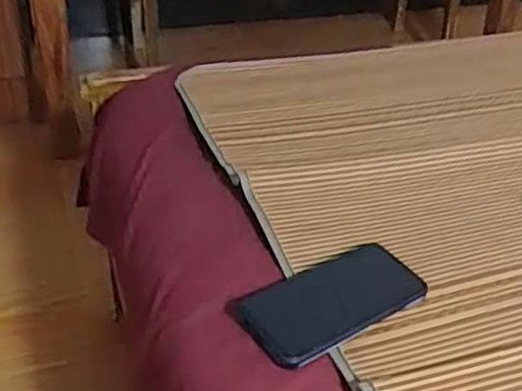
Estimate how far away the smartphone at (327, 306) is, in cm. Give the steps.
Edge pixels: (253, 340), (405, 265)
Actual size across the line of sight ≈ 14.8 cm
Apparent size = sqrt((405 - 253)^2 + (340 - 265)^2) = 169 px
Focal length ≈ 710 px
Distance from the camera = focal length * actual size / apparent size = 710 * 14.8 / 169 = 62.2 cm
